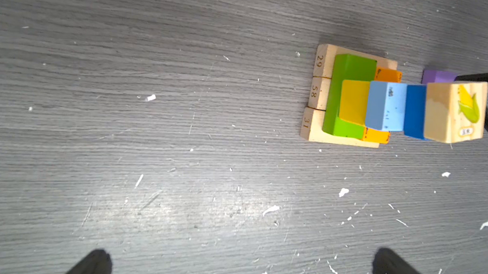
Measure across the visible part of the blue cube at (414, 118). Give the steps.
Real size: about 3.1 cm
Edge pixels: (414, 85), (415, 138)
Size in pixels = sqrt((415 - 414)^2 + (138 - 85)^2) = 53 px
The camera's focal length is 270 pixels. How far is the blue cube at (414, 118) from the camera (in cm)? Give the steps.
Depth = focal length * real size / size in pixels = 270 * 3.1 / 53 = 15.8 cm
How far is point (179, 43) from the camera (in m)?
0.19
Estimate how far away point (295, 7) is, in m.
0.22
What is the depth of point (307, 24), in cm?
22.3
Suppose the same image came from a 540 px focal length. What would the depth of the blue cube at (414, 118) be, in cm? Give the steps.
Depth = focal length * real size / size in pixels = 540 * 3.1 / 53 = 31.6 cm
